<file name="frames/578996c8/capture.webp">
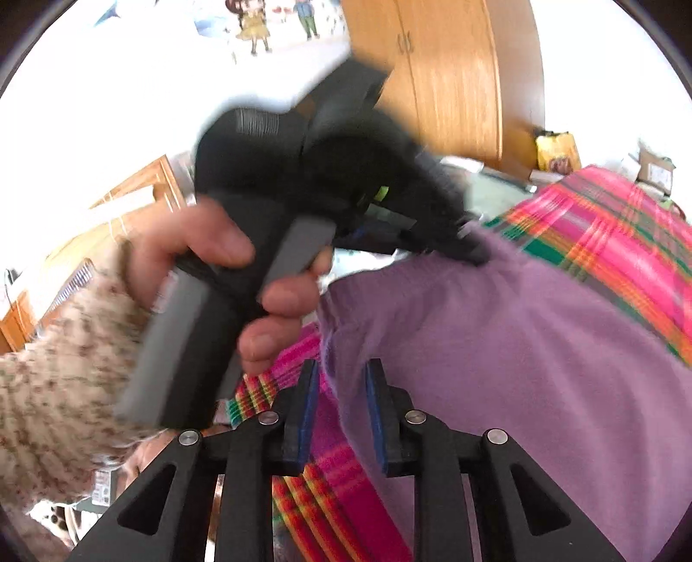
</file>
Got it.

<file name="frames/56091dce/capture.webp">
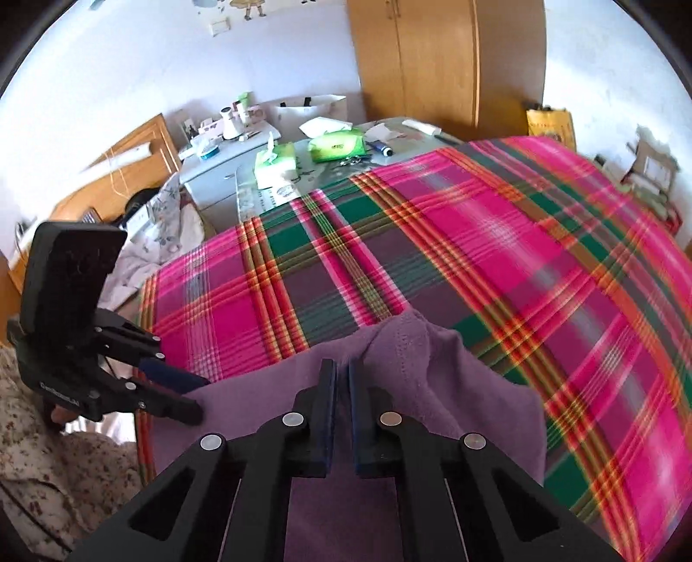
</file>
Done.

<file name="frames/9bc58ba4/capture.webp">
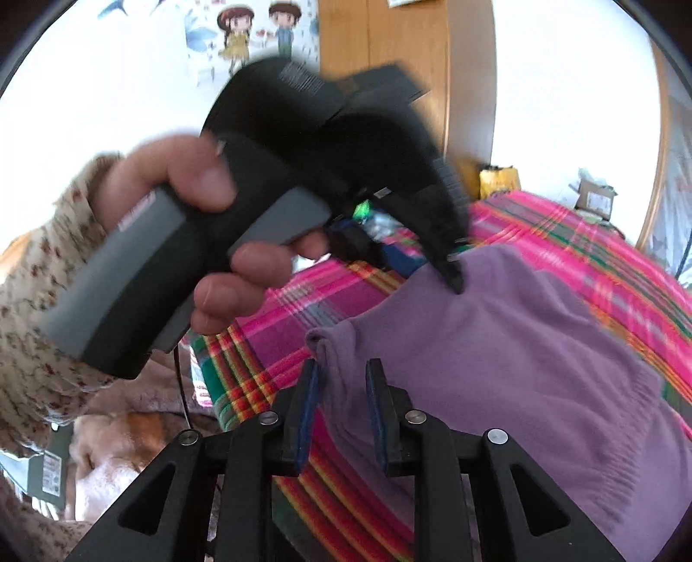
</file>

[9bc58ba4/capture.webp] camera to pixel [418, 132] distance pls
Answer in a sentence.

In camera coordinates, pixel [418, 132] has a depth of 71 mm.

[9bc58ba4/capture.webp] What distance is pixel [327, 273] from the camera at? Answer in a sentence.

The picture puts pixel [327, 273] at a depth of 260 mm.

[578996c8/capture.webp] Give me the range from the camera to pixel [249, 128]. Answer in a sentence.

Pixel [249, 128] appears at a camera distance of 72 mm.

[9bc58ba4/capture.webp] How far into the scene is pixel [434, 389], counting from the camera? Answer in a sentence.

Looking through the camera, pixel [434, 389] is about 133 mm away.

